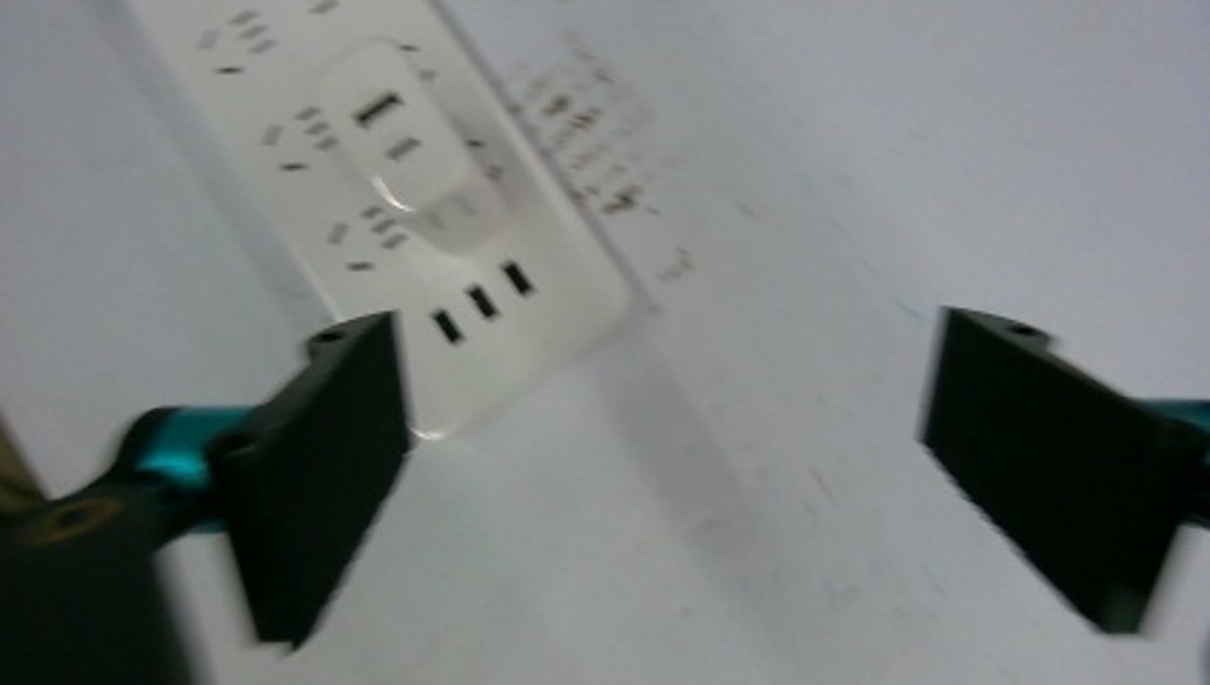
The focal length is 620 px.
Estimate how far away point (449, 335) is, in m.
0.204
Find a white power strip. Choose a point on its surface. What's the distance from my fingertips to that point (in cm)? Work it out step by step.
Where the fingertips would meet: at (653, 378), depth ≈ 11.2 cm
White power strip: at (426, 221), depth ≈ 20.5 cm
Ahead = object depth − fingertip depth = 20.5 − 11.2 = 9.3 cm
Right of the fingertips ≈ -6.8 cm
Down from the fingertips ≈ -4.6 cm
Straight-line distance = √(ahead² + right² + down²) = √(9.3² + (-6.8)² + (-4.6)²) = 12.4 cm
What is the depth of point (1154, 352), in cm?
23.3
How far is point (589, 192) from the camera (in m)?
0.238
